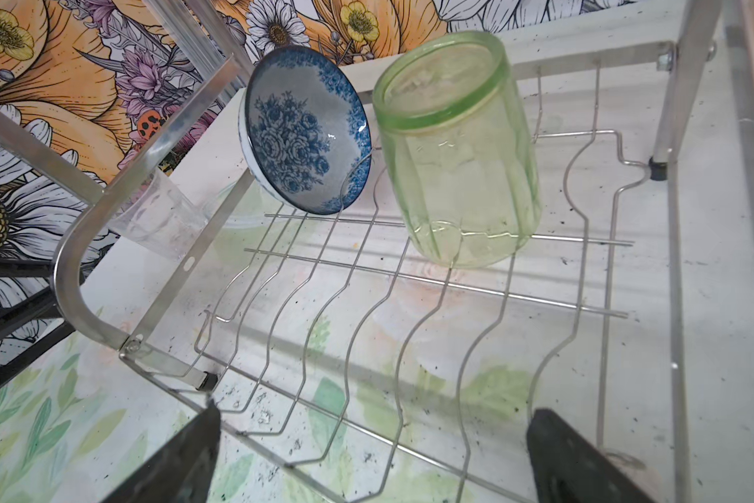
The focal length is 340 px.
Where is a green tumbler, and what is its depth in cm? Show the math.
Position in the image: (459, 163)
Opposite edges: (389, 174), (529, 131)
Size in the image = √((529 − 389)² + (174 − 131)²) = 146 px
Physical size ≈ 6.9 cm
Depth = focal length × physical size / size in the image = 340 × 6.9 / 146 = 16.1 cm
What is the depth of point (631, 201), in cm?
23.1
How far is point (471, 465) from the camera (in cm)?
18.9
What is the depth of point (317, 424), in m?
0.238
